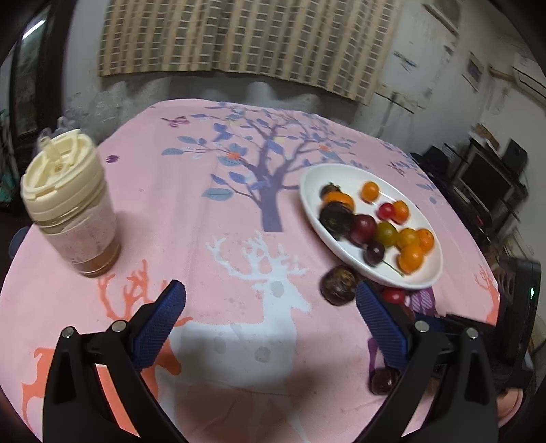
- How much distance separates the camera from the spot at pixel column 400, row 117?
- around 1005 millimeters
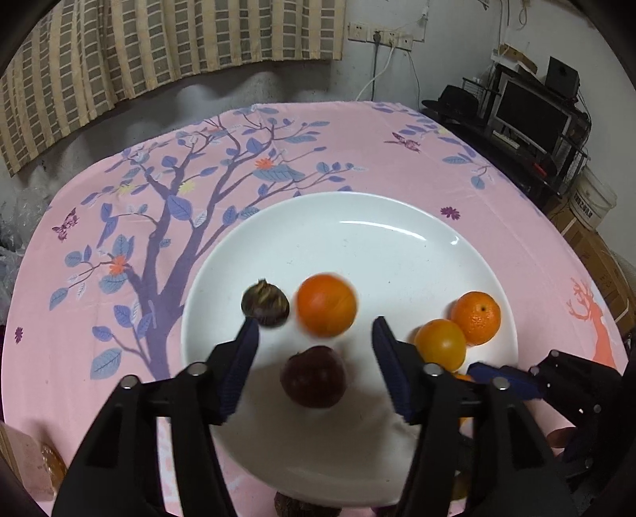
- How much distance separates the camera from the spot at pixel column 212, row 246?
- around 228 millimeters
